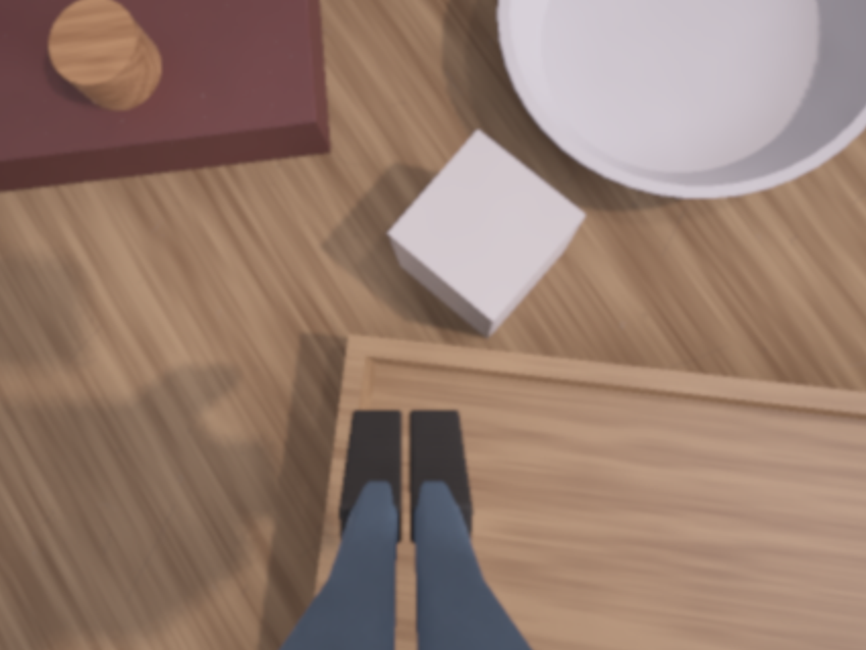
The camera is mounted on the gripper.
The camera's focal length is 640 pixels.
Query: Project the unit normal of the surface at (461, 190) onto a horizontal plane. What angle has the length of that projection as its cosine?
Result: 90°
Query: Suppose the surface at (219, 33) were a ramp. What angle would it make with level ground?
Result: 0°
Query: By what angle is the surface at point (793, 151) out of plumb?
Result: 32°
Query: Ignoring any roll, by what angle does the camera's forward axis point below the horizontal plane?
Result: 81°
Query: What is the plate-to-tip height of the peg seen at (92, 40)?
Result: 1.5 cm
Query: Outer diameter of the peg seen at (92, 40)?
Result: 2.6 cm
